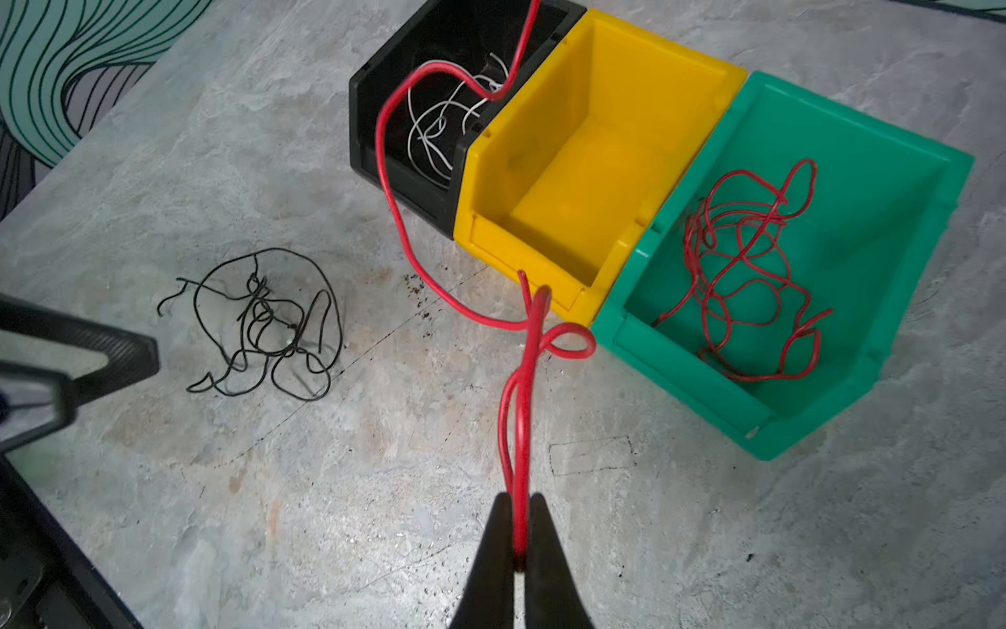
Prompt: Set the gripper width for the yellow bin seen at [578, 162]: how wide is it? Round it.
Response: Around 5 inches, I'd say.

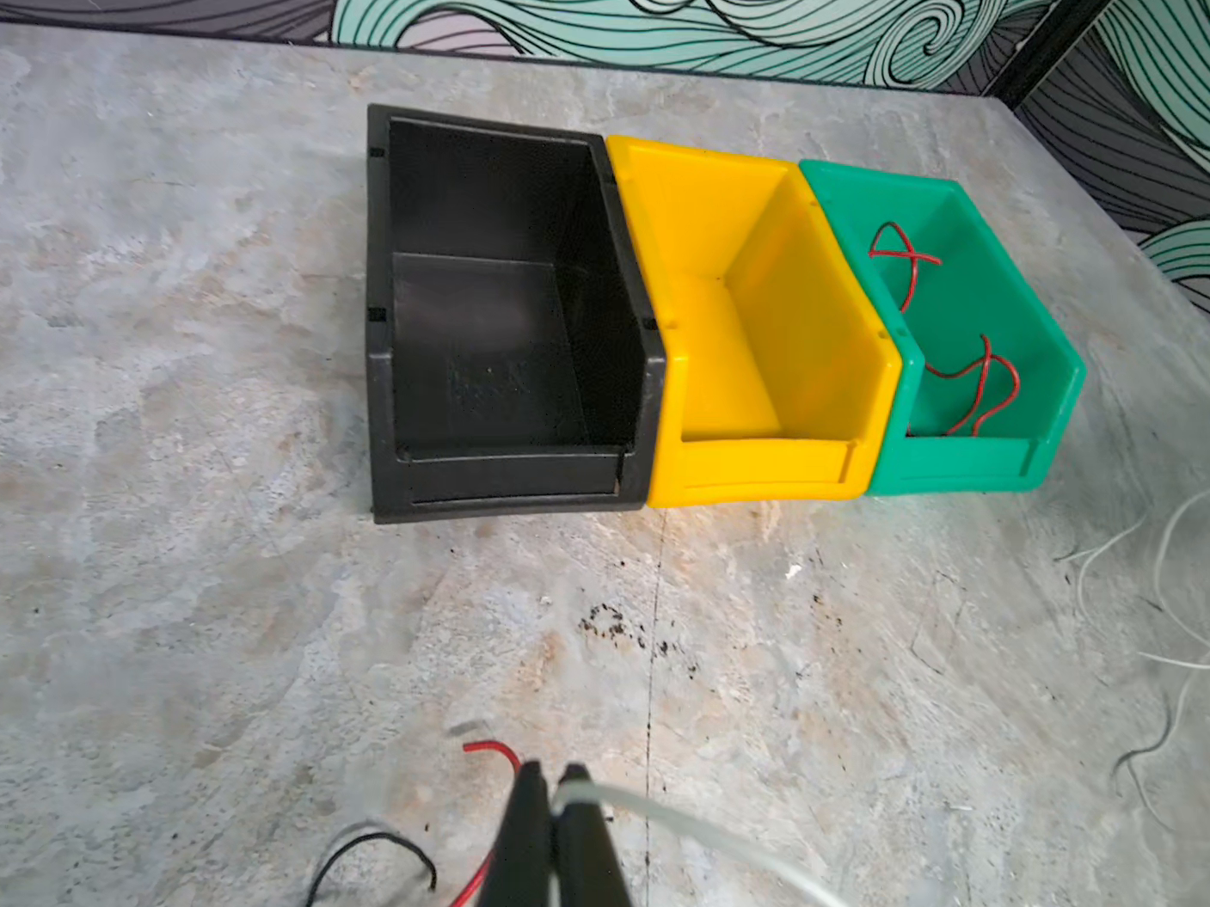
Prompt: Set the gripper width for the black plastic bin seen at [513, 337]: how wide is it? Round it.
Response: Around 5 inches, I'd say.

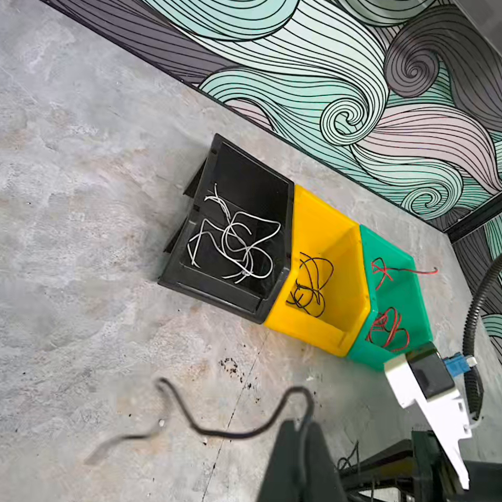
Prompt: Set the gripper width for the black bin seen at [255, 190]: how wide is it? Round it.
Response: Around 5 inches, I'd say.

